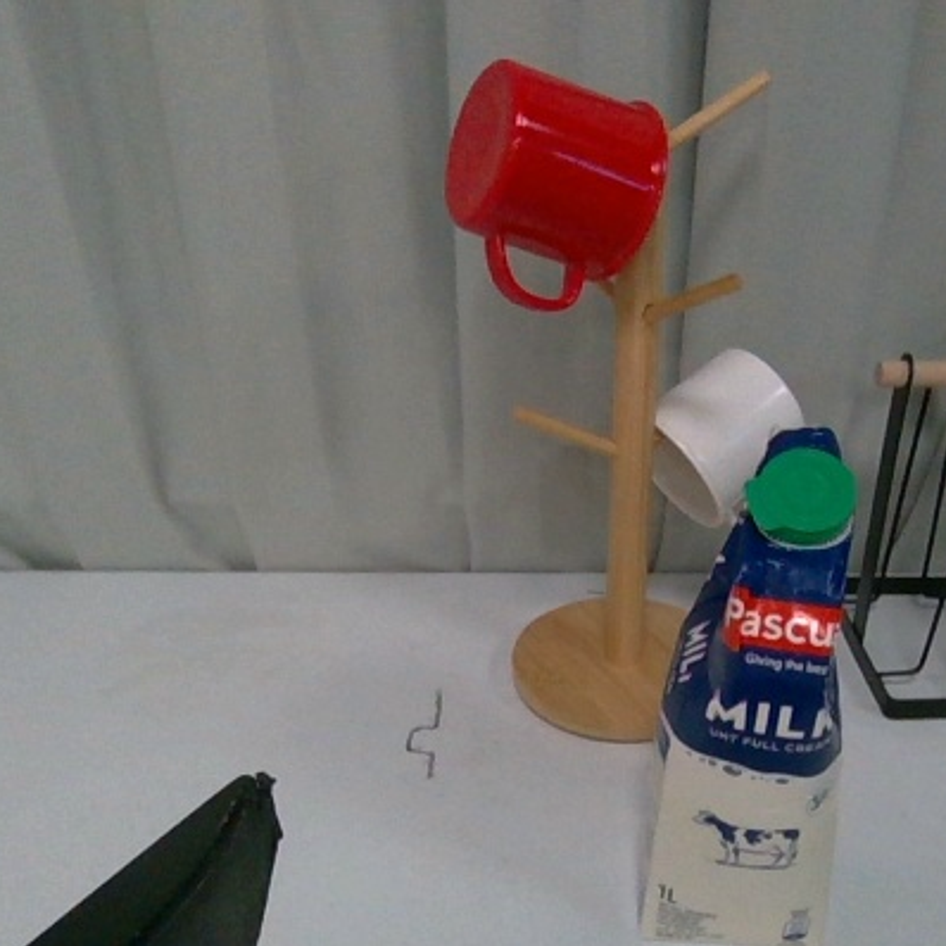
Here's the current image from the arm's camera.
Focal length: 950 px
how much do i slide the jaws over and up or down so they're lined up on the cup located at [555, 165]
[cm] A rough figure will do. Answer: 1 to the left, 3 up
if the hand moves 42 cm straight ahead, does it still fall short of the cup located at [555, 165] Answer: No
